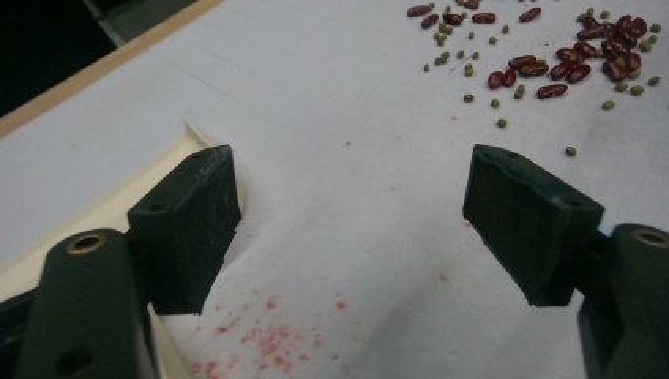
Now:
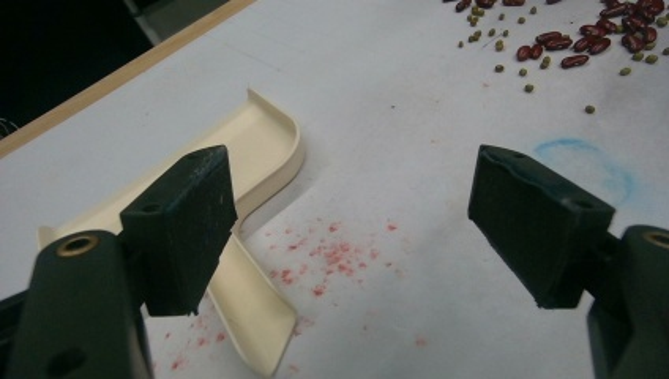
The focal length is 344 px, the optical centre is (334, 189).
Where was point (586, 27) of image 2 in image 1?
[563, 51]
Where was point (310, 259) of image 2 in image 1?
[241, 347]
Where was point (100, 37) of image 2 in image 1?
[60, 42]
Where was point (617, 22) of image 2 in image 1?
[597, 46]
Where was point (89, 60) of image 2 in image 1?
[49, 67]
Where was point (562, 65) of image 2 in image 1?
[538, 96]
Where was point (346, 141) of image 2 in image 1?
[293, 186]
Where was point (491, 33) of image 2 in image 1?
[460, 56]
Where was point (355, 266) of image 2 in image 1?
[295, 358]
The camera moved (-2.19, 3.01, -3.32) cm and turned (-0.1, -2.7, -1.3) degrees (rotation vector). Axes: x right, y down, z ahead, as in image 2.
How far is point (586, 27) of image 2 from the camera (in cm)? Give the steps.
In image 1: (563, 51)
Lens distortion: small
Corrected for the turn = (563, 51) rotated by (0.1, 2.7, 1.3) degrees = (591, 51)
Disparity in y = 51 - 27 = 24 px
Pixels from centre = 51 - 189 = -138 px
Depth = (focal length · move down - pixels from centre · move ahead) / disparity = (344 · 3.01 - (-138) · (-3.32)) / 24 = (1035.44 - 458.16) / 24 = 577.28 / 24 = 24.1 cm
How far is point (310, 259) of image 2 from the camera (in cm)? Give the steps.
In image 1: (241, 347)
Lens distortion: small
Corrected for the turn = (241, 347) rotated by (0.1, 2.7, 1.3) degrees = (255, 342)
Disparity in y = 342 - 259 = 83 px
Pixels from centre = 342 - 189 = 153 px
Depth = (focal length · move down - pixels from centre · move ahead) / disparity = (344 · 3.01 - 153 · (-3.32)) / 83 = (1035.44 - (-507.96)) / 83 = 1543.4 / 83 = 18.6 cm
